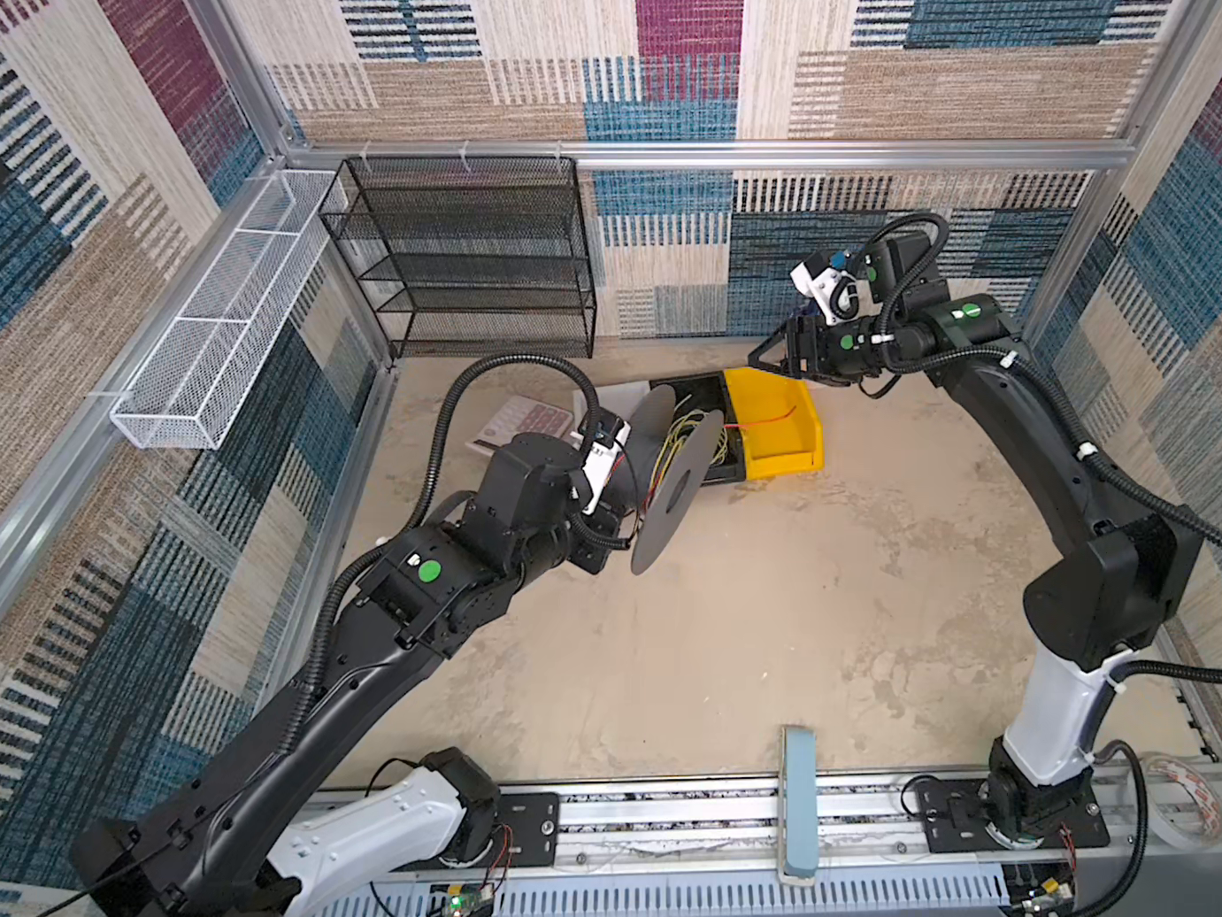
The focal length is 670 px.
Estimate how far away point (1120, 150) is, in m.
0.971
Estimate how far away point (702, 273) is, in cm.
117.2
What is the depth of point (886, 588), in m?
0.934
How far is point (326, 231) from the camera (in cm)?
88.0
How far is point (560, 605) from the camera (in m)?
0.921
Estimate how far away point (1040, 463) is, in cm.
53.2
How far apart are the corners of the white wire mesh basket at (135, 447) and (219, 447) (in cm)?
7.7
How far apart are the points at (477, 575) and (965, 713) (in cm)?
66.6
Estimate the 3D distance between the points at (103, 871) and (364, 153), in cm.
84.0
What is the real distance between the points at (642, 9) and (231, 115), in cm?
55.0
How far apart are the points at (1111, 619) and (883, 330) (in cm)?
29.4
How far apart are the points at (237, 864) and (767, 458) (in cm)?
77.4
